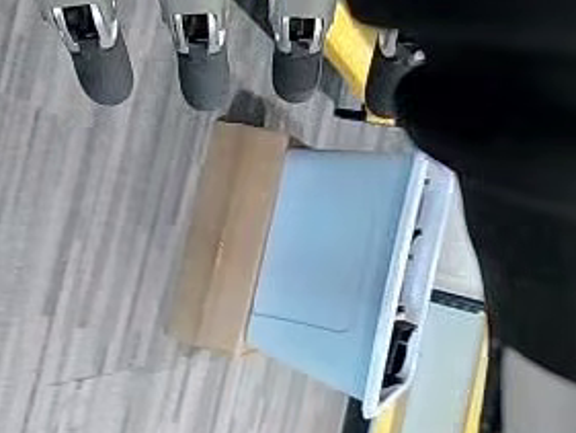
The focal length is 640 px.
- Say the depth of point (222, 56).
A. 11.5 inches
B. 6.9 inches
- B
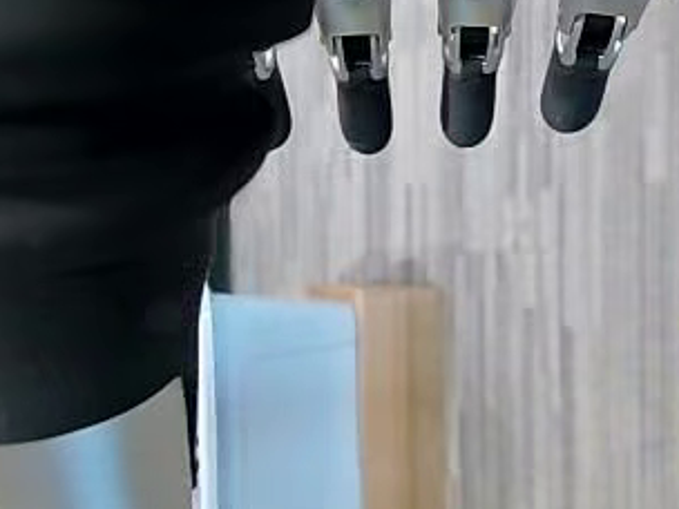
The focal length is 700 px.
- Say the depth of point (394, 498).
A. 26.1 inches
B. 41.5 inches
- B
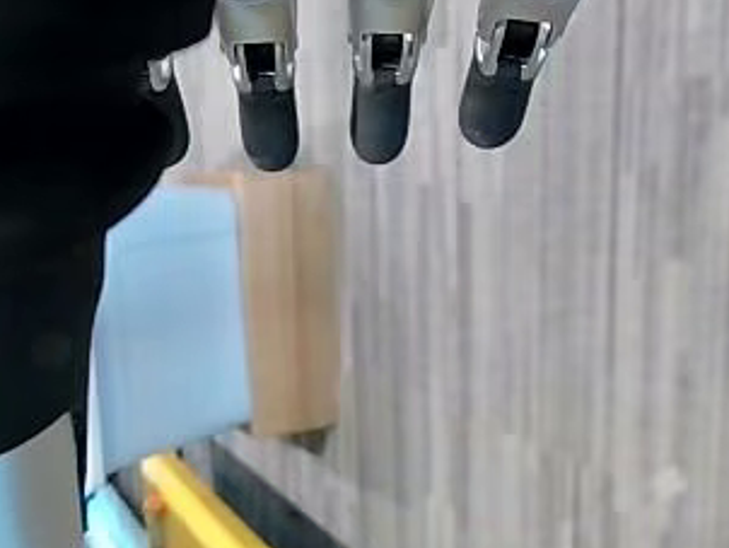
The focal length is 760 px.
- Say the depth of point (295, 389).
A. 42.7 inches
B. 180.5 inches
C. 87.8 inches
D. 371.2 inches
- A
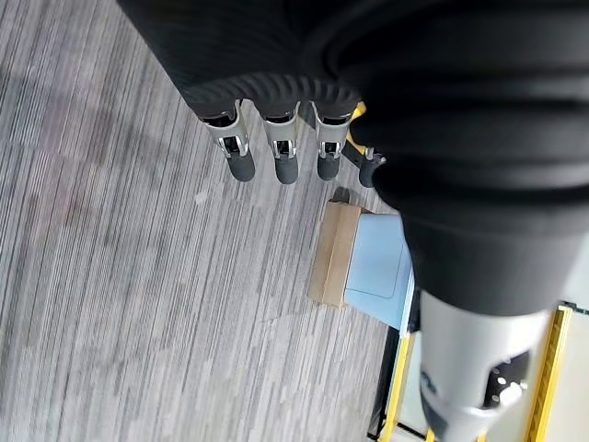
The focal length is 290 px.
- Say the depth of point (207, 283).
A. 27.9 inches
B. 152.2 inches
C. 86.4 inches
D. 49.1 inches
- A
